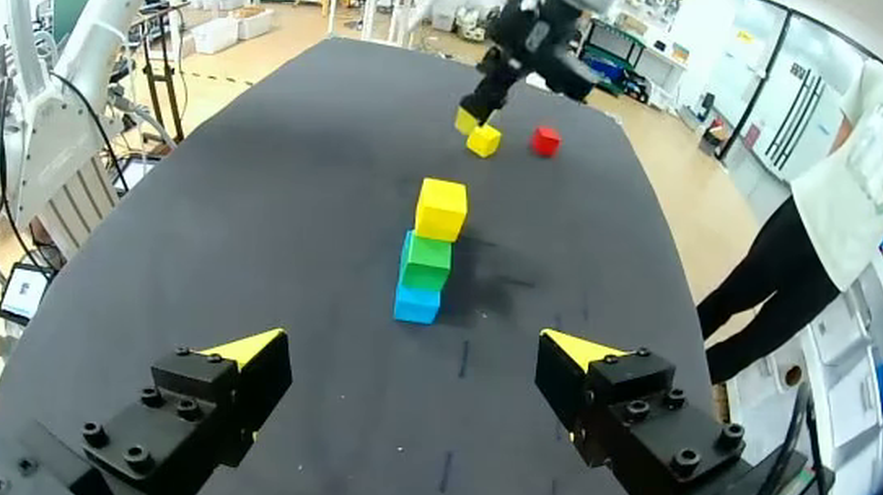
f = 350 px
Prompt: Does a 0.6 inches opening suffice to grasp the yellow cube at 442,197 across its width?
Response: no

